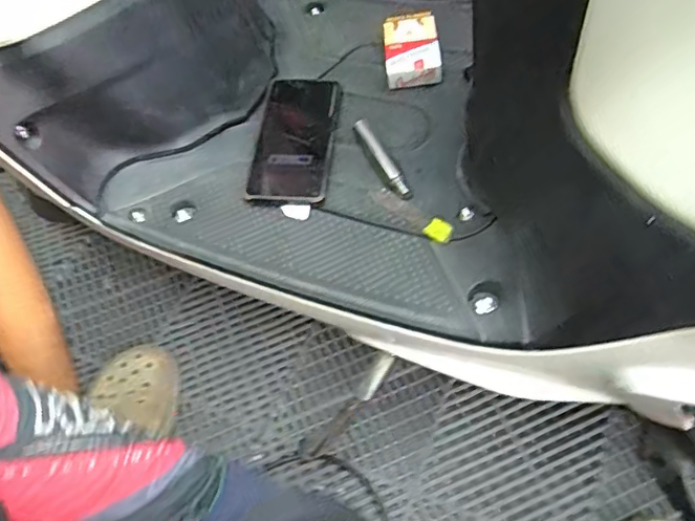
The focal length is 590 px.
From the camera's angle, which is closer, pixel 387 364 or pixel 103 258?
pixel 387 364

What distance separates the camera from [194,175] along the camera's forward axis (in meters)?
0.623

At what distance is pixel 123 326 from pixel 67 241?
0.204 metres

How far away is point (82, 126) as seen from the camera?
556 millimetres

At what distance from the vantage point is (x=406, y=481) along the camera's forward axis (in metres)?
0.744

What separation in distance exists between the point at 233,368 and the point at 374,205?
1.309 ft

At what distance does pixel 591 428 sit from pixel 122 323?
692 millimetres

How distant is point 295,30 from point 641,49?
0.530 m

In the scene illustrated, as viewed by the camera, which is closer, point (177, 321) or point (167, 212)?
point (167, 212)

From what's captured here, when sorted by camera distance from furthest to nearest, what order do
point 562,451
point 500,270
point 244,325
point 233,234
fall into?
point 244,325, point 562,451, point 233,234, point 500,270

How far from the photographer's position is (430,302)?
50.0 centimetres

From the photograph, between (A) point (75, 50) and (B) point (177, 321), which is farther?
(B) point (177, 321)

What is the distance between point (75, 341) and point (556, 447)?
705mm

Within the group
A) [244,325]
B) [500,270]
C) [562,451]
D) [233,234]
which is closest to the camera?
[500,270]

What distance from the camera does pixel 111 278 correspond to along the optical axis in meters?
0.948

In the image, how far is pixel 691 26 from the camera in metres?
0.292

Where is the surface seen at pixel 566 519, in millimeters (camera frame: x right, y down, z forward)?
(263, 311, 705)

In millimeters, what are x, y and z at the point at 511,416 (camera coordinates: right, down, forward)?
(217, 207, 777)

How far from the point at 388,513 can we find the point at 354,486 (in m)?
0.051

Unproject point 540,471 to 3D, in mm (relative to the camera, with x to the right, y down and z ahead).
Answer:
(243, 265, 739)

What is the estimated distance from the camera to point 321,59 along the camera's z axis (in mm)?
717

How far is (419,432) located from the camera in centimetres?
78.0

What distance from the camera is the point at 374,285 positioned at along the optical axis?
0.523 meters
